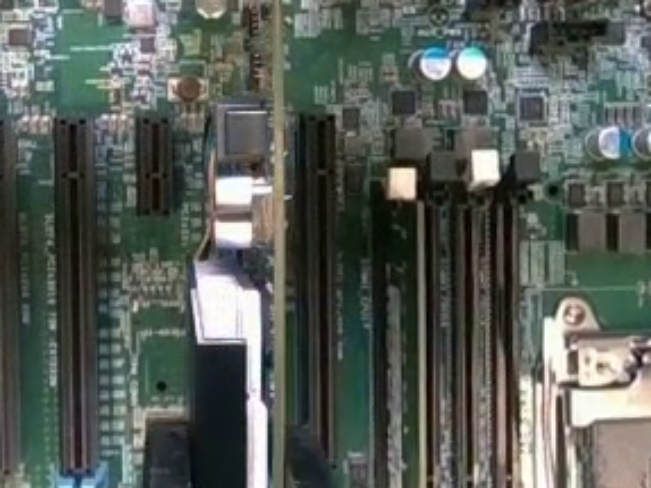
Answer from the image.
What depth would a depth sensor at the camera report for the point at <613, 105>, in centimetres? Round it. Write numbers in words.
Twenty-four centimetres.
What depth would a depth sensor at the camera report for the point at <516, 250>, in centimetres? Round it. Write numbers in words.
Twenty-four centimetres.
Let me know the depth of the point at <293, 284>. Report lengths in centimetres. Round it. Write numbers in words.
Twenty-three centimetres.
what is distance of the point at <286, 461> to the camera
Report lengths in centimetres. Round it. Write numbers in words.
Fifteen centimetres.
